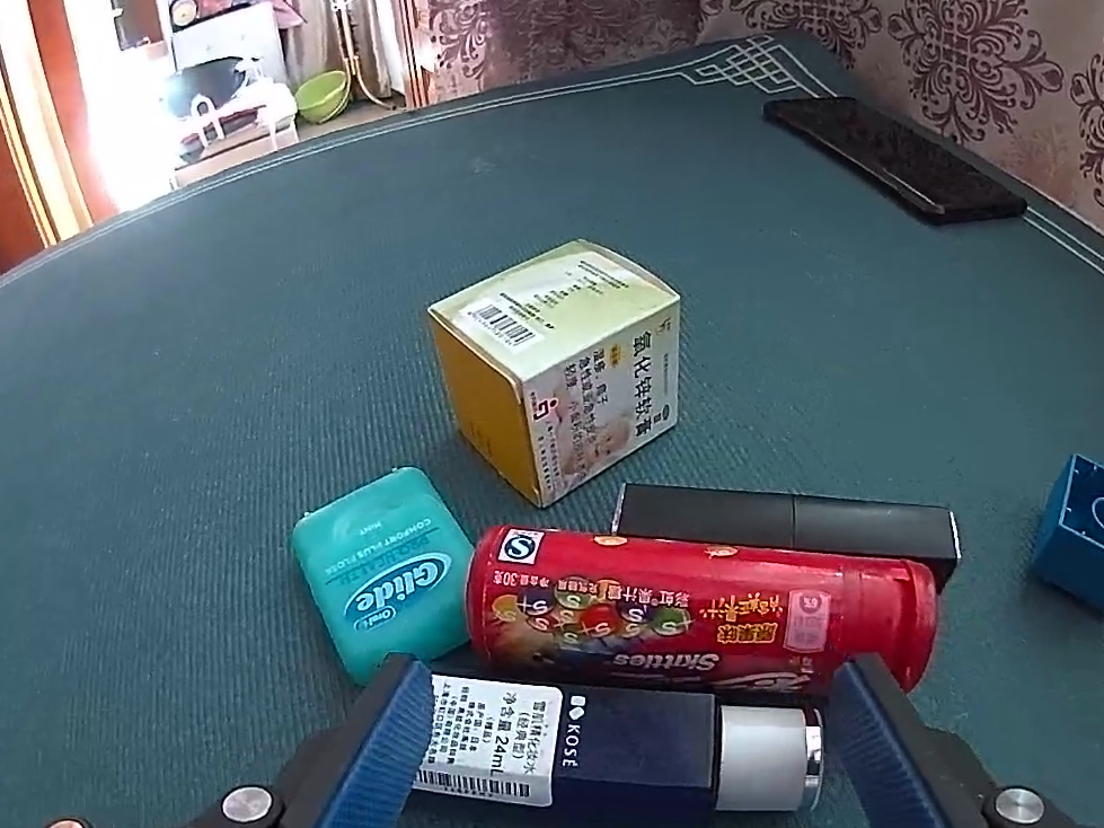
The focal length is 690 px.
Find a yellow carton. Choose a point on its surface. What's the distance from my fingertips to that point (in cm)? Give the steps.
Where the fingertips would meet: pixel (626, 666), depth ≈ 13.1 cm
Yellow carton: pixel (566, 364), depth ≈ 15.6 cm
Ahead = object depth − fingertip depth = 15.6 − 13.1 = 2.5 cm
Right of the fingertips ≈ -1.4 cm
Down from the fingertips ≈ -6.2 cm
Total distance = √(ahead² + right² + down²) = √(2.5² + (-1.4)² + (-6.2)²) = 6.8 cm
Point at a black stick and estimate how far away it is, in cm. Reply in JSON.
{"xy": [786, 517], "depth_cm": 15.6}
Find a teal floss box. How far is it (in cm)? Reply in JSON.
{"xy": [386, 573], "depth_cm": 14.9}
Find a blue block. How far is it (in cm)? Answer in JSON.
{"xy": [1096, 551], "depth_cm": 14.1}
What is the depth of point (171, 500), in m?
0.187
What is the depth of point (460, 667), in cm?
14.8
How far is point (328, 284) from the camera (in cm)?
26.6
